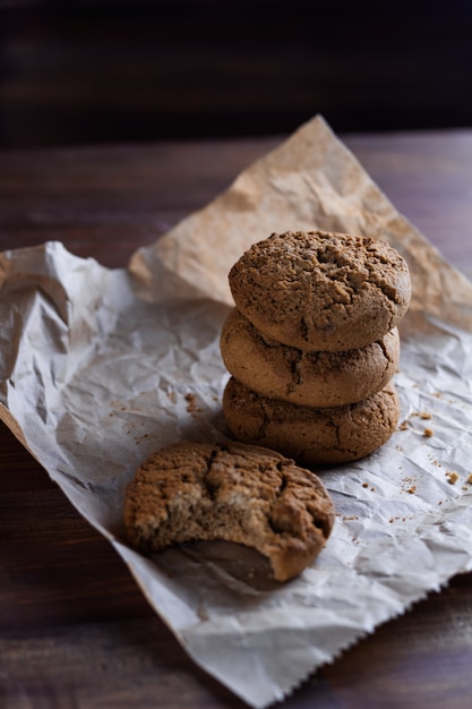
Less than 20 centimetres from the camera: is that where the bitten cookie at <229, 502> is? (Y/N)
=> N
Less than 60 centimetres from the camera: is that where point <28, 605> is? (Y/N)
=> Y
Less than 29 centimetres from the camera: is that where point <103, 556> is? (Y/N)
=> N
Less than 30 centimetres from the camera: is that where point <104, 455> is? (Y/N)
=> N
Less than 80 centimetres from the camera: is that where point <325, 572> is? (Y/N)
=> Y
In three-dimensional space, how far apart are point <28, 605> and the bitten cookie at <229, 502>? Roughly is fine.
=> about 3 inches
